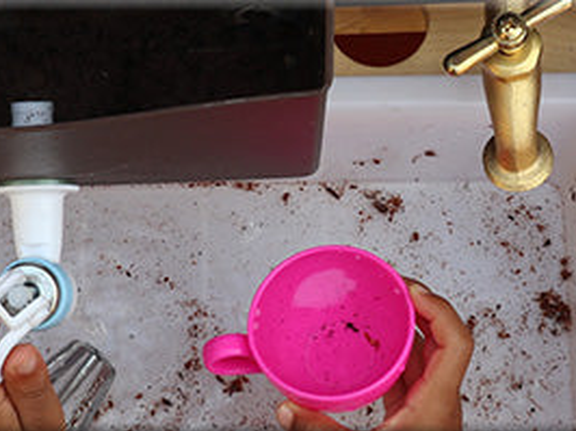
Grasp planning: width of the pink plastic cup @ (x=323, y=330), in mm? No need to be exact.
~76 mm
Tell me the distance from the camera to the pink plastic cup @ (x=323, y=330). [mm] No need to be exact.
~561 mm
